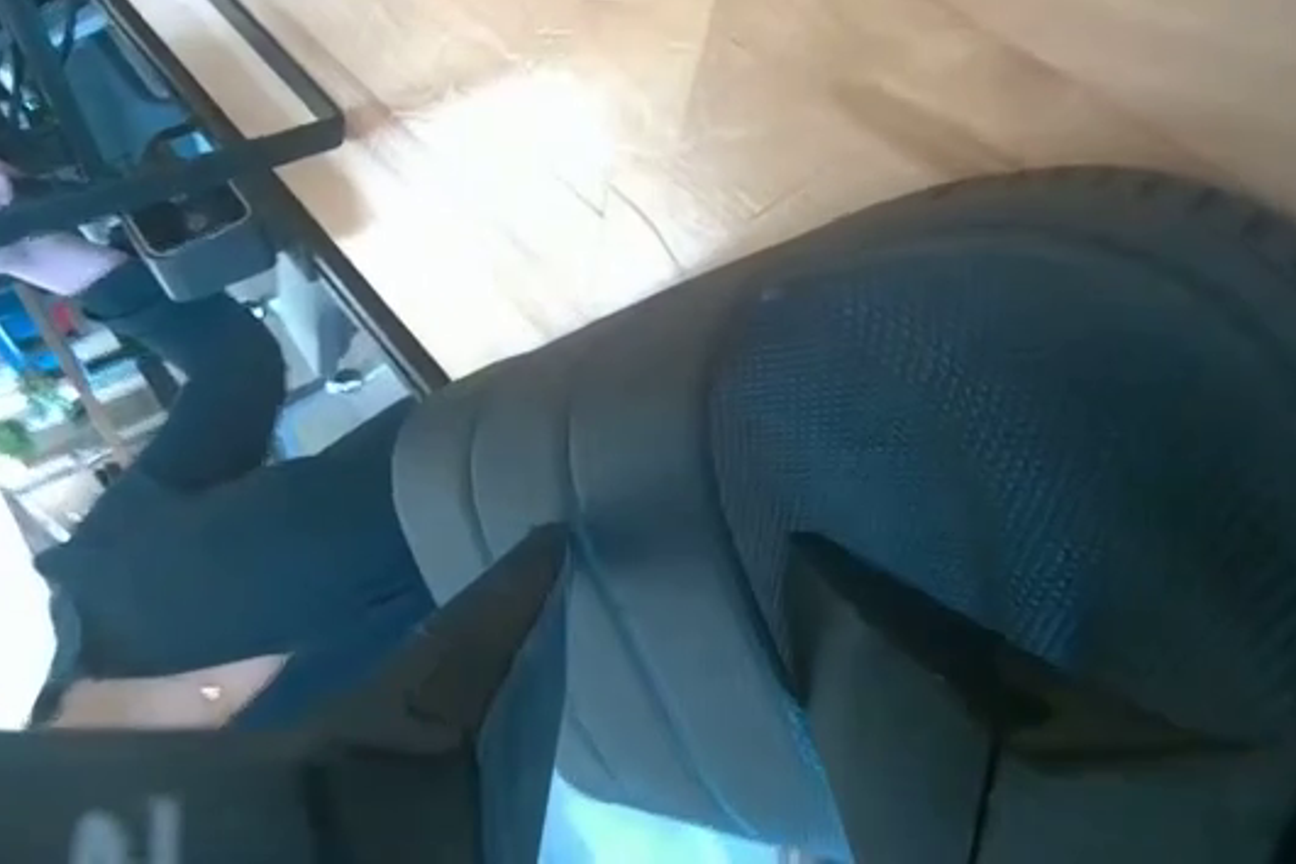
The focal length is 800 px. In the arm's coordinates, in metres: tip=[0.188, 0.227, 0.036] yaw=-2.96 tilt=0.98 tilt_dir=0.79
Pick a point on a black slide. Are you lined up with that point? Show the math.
Black slide: pixel (640, 496)
Where the gripper would land if it went straight down: (689, 557)
Error right in the image ~ -0.009 m
Error up in the image ~ 0.005 m
Image right, in the arm's axes = (cos(yaw), sin(yaw)) = (cos(-2.96), sin(-2.96)) = (-0.984, -0.181)
Image up, in the arm's axes = (-sin(yaw), cos(yaw)) = (0.181, -0.984)
Move = error right * image right + error up * image up = -0.009 * (-0.984, -0.181) + 0.005 * (0.181, -0.984) = (0.010, -0.003) m
Goal = tip + move = (0.188, 0.227) + (0.010, -0.003) = (0.198, 0.224) m
Length of the move = sqrt(0.010**2 + (-0.003)**2) = 0.010 m
Lined up (within 0.02 m)? 0.010 < 0.02, so yes
